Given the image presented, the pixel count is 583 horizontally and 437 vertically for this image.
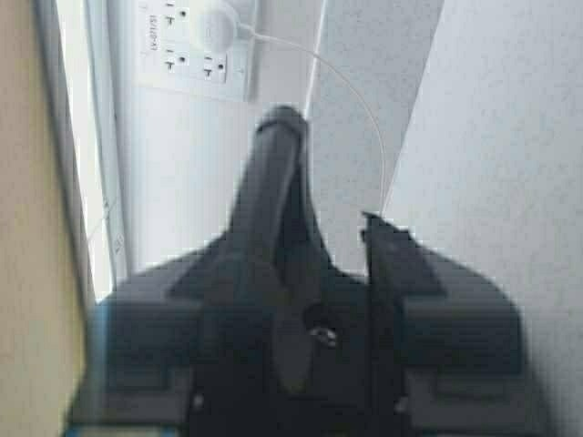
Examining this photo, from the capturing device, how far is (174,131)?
64.5 cm

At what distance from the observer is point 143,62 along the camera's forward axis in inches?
23.50

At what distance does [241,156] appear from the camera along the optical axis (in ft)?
2.179

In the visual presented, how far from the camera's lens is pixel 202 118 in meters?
0.635

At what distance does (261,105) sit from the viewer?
62.4 centimetres

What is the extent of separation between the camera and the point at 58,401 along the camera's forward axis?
0.711m

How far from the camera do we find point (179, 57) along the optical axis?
1.943ft

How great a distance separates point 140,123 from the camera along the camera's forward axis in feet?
2.093
